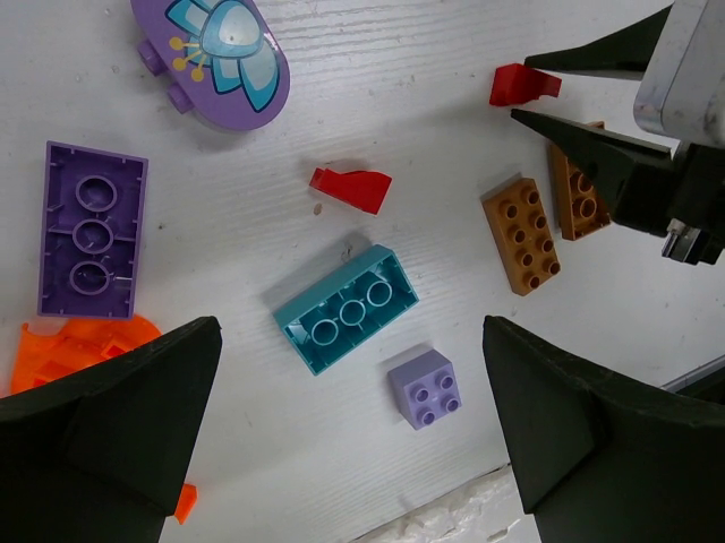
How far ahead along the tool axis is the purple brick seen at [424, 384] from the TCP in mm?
Roughly 26 mm
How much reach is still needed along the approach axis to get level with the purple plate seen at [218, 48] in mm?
Roughly 79 mm
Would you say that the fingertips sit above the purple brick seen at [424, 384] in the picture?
Yes
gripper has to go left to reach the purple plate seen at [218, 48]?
Yes
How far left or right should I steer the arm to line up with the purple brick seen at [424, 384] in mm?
Right: 38 mm
